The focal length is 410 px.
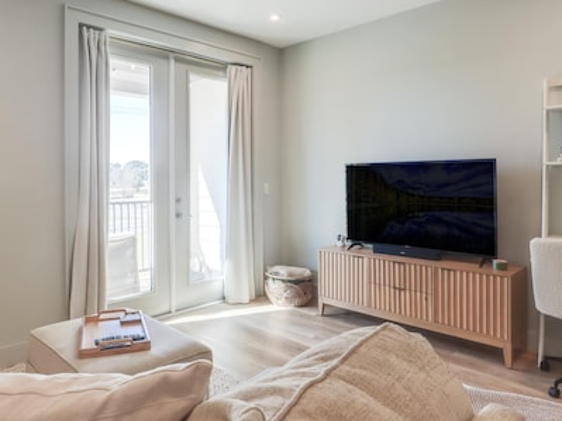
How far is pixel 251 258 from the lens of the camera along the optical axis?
4215 mm

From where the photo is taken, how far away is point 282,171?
459 centimetres

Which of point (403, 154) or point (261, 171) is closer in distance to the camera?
point (403, 154)

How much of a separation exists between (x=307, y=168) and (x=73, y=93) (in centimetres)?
240

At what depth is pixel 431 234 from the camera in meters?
3.29

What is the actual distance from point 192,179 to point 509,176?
2.64 m

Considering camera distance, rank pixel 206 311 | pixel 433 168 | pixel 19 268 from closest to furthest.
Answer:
1. pixel 19 268
2. pixel 433 168
3. pixel 206 311

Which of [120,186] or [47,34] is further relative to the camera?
[120,186]

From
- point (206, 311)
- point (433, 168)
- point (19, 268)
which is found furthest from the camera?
point (206, 311)

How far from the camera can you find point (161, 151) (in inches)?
140

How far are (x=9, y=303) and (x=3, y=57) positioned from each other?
1.65 m

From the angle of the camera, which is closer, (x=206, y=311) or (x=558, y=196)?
(x=558, y=196)

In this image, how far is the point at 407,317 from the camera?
3265mm

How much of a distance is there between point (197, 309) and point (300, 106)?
2.35 m

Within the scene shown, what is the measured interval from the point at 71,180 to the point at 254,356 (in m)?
1.83

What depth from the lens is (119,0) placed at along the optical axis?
306 cm

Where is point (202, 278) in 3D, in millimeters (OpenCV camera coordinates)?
(-800, 666, 4055)

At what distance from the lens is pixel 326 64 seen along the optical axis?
4.13 meters

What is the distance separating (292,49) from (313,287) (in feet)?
8.38

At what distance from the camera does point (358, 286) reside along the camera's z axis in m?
3.52

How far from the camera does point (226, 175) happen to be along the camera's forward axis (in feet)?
13.4

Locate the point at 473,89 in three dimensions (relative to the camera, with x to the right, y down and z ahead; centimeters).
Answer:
(149, -96, 328)

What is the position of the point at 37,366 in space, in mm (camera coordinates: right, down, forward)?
(-1130, 719, 1836)
